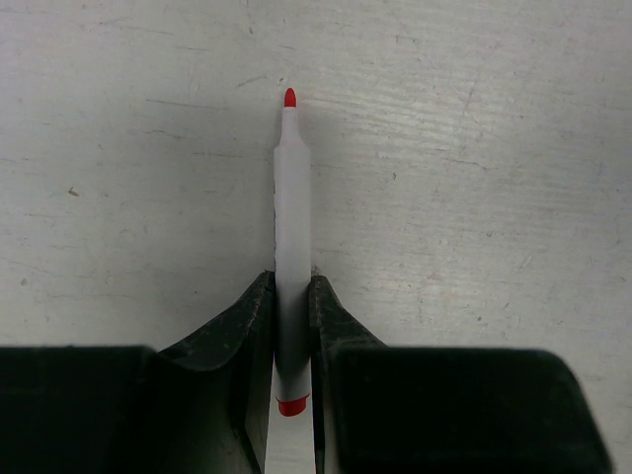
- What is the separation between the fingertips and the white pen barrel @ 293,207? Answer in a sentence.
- The white pen barrel @ 293,207 is located 3.3 cm from the end effector's fingertips.
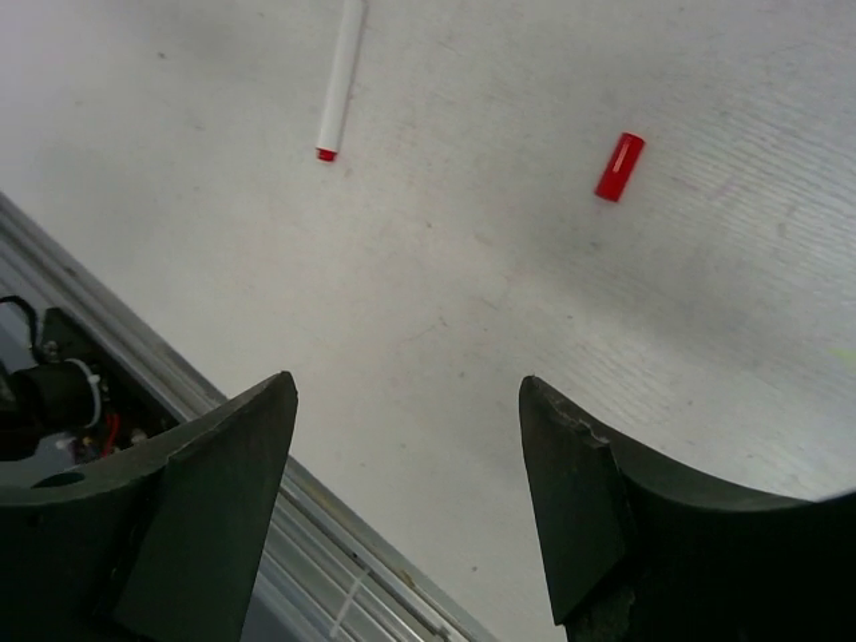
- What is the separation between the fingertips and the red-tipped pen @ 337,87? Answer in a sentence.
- The red-tipped pen @ 337,87 is located 24.4 cm from the end effector's fingertips.
